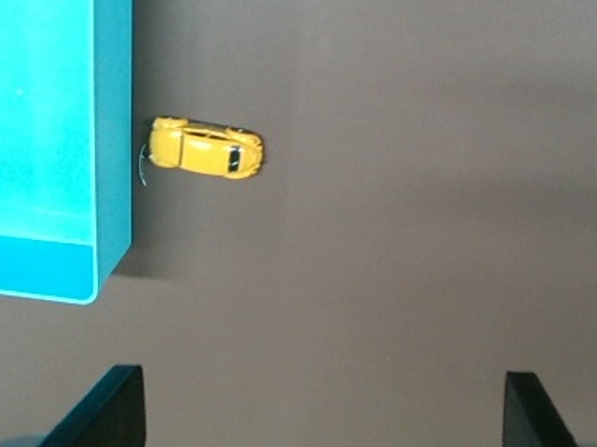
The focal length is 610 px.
The span of the yellow beetle car from edge to edge is 4.6 centimeters.
Along its longest axis, the yellow beetle car measures 10.8 centimeters.
The distance between the camera and the yellow beetle car comes out to 56.7 centimeters.
